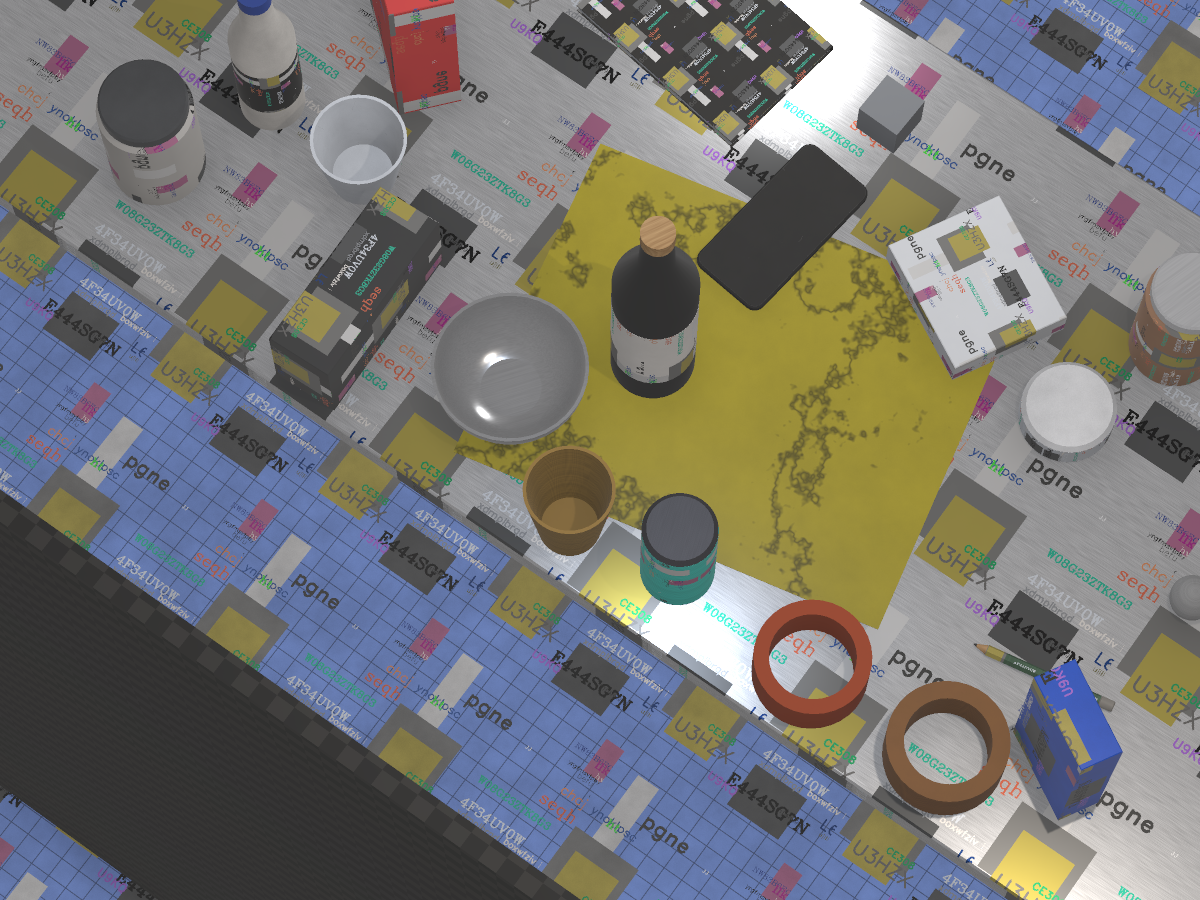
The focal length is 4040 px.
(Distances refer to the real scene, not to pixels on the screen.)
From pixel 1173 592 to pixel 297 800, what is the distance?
818 millimetres

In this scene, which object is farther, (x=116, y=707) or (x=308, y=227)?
(x=308, y=227)

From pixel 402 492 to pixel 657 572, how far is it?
3.316 ft

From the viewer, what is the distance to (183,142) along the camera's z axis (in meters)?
3.567

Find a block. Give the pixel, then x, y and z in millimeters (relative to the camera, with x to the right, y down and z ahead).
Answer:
(890, 114), at (263, -303, 3653)

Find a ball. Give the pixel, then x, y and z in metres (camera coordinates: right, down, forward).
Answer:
[1186,597], at (0.510, 0.128, 3.511)

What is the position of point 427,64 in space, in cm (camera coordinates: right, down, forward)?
(-15.4, -34.4, 360.9)

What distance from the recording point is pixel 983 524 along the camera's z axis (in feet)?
11.718

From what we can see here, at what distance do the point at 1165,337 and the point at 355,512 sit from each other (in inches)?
47.58

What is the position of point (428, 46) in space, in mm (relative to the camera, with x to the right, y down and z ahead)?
(-152, -357, 3574)

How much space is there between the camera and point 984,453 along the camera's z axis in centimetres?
359.3

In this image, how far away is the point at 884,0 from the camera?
15.213ft

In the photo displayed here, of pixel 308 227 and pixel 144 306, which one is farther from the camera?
pixel 144 306

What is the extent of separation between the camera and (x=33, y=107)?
3.699 m

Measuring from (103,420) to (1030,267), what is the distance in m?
1.272

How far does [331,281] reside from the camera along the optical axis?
354.7cm

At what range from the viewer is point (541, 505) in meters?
3.552

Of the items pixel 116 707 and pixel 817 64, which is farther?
pixel 817 64

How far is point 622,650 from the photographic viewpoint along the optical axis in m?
4.385
